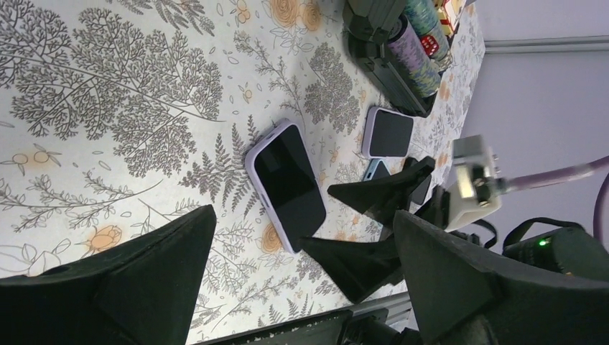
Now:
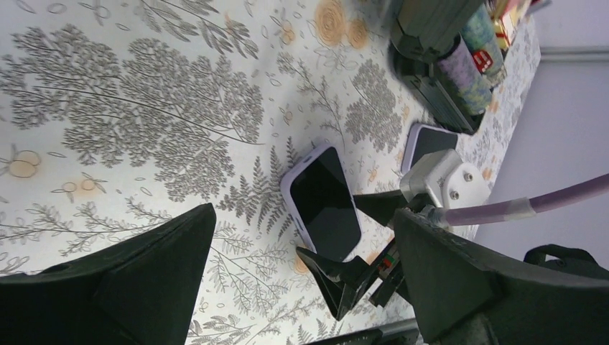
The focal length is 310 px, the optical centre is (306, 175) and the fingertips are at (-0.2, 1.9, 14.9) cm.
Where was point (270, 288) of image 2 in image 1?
[238, 267]
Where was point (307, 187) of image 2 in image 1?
[271, 166]
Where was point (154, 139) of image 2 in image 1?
[111, 112]
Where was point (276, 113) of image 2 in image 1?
[236, 91]
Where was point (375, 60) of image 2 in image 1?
[331, 44]
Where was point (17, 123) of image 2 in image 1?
out of view
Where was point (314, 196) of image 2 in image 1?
[278, 175]
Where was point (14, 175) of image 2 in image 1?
out of view
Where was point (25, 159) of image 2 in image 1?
out of view
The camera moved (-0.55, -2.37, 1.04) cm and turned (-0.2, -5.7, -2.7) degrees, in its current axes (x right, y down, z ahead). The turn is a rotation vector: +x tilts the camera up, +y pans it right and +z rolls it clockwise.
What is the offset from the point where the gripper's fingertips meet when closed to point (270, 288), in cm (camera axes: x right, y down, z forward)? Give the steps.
In image 1: (238, 267)
Lens distortion: small
With the camera's turn undone = (238, 267) rotated by (0.2, 5.7, 2.7) degrees = (266, 262)
Shift in y = 262 - 288 = -26 px
Pixels from centre = 262 - 175 = 87 px
Depth = (focal length * move down - pixels from centre * move ahead) / shift = (310 * (-2.37) - 87 * 1.04) / (-26) = (-734.7 - 90.48) / (-26) = -825.18 / (-26) = 31.7 cm
Right of the camera = (x - centre x) * depth / focal length = (270 - 306) * 31.7 / 310 = -3.7 cm
Down from the camera = (y - centre y) * depth / focal length = (288 - 175) * 31.7 / 310 = 11.6 cm
Offset = (right, down, depth) - fingertips = (-3.7, 11.6, 31.7) - (-0.2, 1.9, 14.9) = (-3.5, 9.7, 16.8) cm
Between the fingers? no
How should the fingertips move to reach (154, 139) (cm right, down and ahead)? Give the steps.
In image 1: (111, 112)
Lens distortion: small
With the camera's turn undone = (111, 112) rotated by (0.2, 5.7, 2.7) degrees = (154, 106)
Shift in y = 106 - 139 = -33 px
Pixels from centre = 106 - 175 = -69 px
Depth = (focal length * move down - pixels from centre * move ahead) / shift = (310 * (-2.37) - (-69) * 1.04) / (-33) = (-734.7 - (-71.76)) / (-33) = -662.94 / (-33) = 20.1 cm
Right of the camera = (x - centre x) * depth / focal length = (154 - 306) * 20.1 / 310 = -9.9 cm
Down from the camera = (y - centre y) * depth / focal length = (139 - 175) * 20.1 / 310 = -2.3 cm
Offset = (right, down, depth) - fingertips = (-9.9, -2.3, 20.1) - (-0.2, 1.9, 14.9) = (-9.7, -4.2, 5.2) cm
Between the fingers? no
